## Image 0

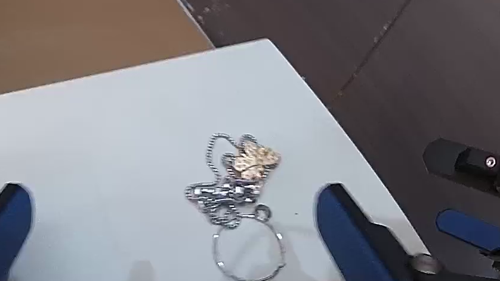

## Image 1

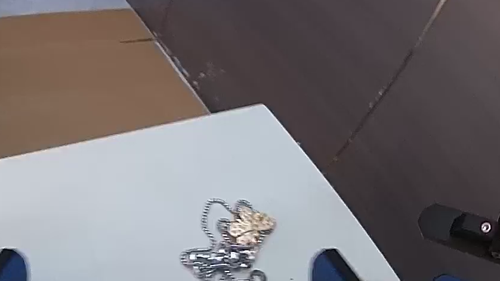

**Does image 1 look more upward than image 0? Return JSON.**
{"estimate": "yes"}

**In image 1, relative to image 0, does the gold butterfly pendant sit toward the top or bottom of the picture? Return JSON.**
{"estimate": "bottom"}

